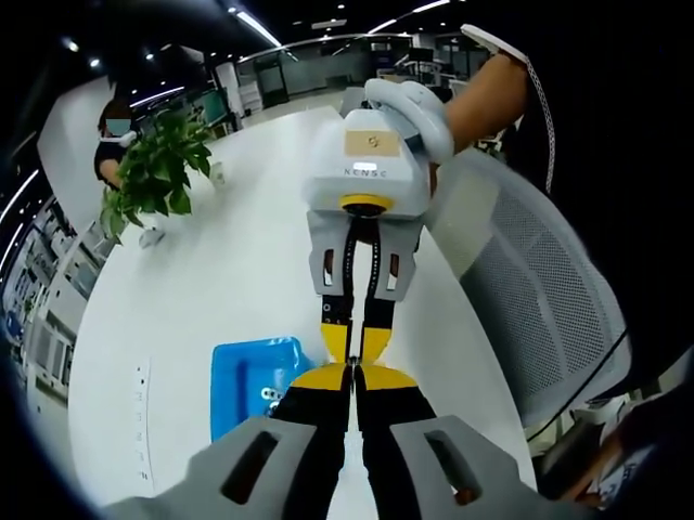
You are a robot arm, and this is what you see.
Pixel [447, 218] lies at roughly 0.402 m from the camera.
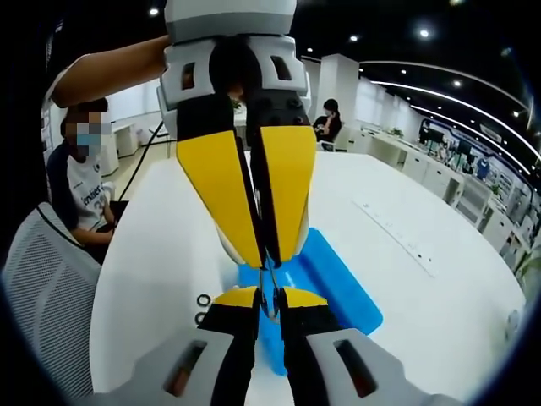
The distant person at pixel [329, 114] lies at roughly 2.060 m from the camera.
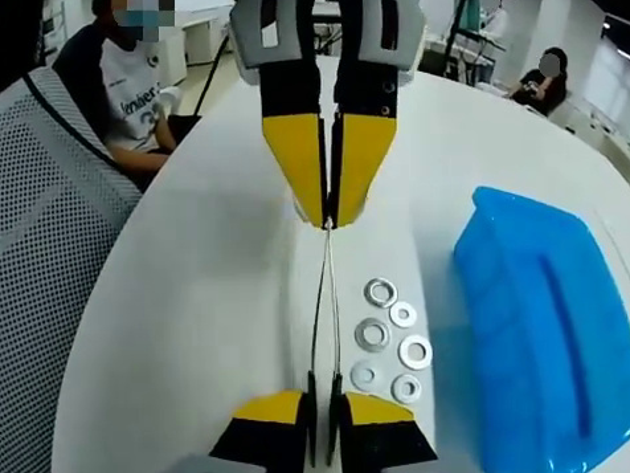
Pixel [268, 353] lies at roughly 0.129 m from the camera.
